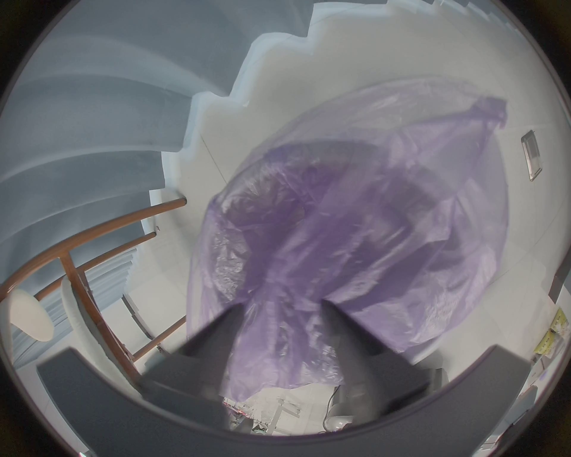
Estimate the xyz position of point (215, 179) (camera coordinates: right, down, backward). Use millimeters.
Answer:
(-185, -135, -379)

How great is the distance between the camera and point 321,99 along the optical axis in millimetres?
238

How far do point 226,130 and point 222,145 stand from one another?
40 mm

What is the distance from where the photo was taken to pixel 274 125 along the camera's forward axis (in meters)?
0.285

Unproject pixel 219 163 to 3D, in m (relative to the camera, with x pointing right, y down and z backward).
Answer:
(-0.168, -0.170, -0.359)

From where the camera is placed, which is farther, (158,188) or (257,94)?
(158,188)

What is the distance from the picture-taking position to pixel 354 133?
0.245 meters

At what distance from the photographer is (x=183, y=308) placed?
2.403 feet

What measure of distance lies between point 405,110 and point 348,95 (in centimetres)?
11.1

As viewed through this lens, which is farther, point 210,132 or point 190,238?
point 190,238

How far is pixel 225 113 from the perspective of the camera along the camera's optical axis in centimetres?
30.8

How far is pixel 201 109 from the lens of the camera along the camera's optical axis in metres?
0.322

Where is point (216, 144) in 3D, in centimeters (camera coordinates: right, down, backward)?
(-17.6, -22.0, -34.5)

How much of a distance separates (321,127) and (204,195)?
353mm

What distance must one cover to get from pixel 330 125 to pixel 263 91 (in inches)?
6.63

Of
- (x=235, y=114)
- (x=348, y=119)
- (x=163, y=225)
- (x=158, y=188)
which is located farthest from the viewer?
(x=163, y=225)

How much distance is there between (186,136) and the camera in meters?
0.369

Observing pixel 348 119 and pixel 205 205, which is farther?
pixel 205 205

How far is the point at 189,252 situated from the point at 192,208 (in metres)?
0.181

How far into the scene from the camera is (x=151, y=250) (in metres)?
0.656

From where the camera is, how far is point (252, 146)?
1.039 feet

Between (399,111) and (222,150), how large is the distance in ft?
1.317

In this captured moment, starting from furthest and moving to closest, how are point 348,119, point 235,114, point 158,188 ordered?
point 158,188 > point 235,114 > point 348,119
